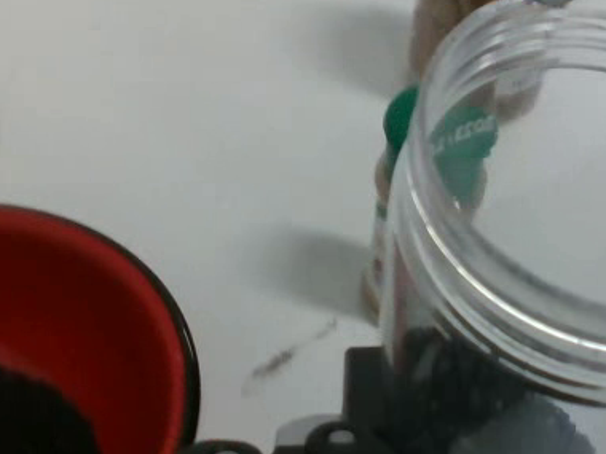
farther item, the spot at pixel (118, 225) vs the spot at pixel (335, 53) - the spot at pixel (335, 53)
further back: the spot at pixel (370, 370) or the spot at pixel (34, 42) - the spot at pixel (34, 42)
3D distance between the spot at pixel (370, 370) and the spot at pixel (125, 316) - 158 mm
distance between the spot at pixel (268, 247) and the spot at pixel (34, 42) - 166 mm
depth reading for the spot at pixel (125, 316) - 318 mm
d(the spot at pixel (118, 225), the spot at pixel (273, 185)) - 68 mm
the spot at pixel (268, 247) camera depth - 401 mm
